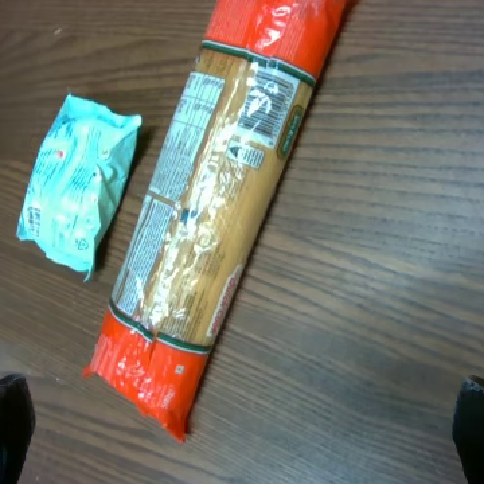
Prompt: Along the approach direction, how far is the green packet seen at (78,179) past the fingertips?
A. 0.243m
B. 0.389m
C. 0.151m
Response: A

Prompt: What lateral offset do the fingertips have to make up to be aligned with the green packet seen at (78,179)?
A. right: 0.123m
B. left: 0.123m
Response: B

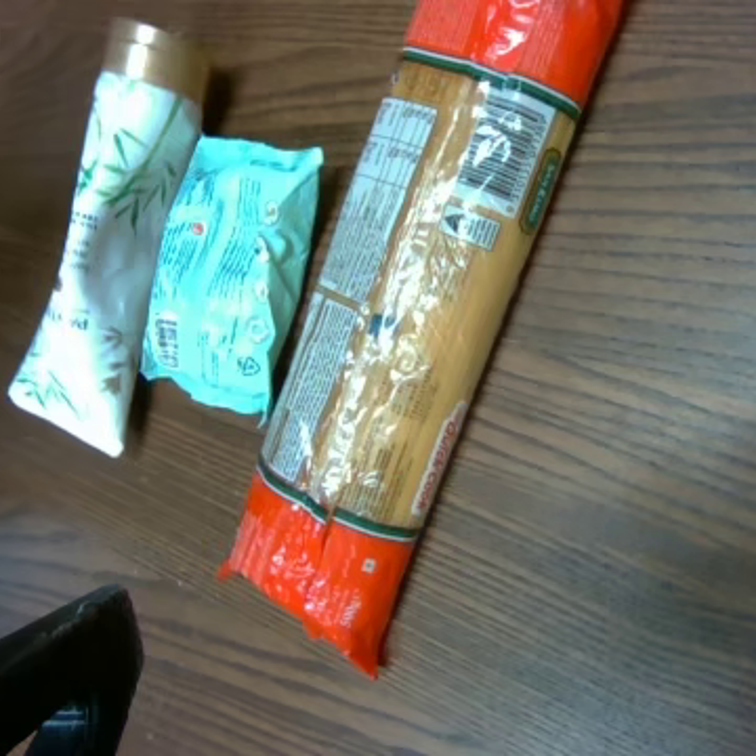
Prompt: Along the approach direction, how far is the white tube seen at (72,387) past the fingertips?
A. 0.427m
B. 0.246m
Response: B

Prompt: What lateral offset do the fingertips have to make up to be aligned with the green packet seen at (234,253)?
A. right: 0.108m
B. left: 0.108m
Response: B

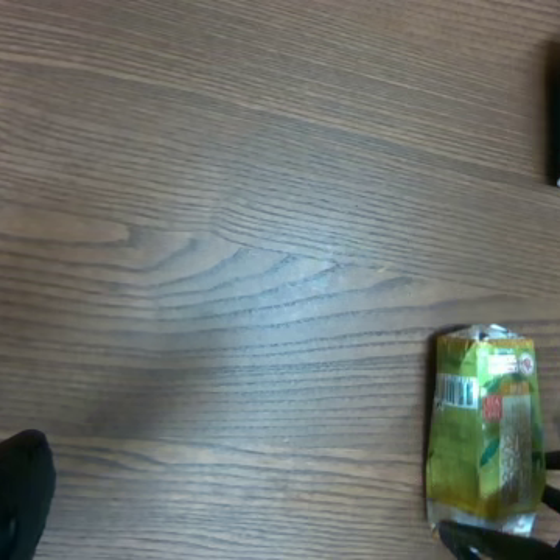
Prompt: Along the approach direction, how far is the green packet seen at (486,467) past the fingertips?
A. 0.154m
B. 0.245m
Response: A

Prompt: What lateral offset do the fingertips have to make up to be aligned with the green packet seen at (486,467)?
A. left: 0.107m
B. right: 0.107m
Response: B

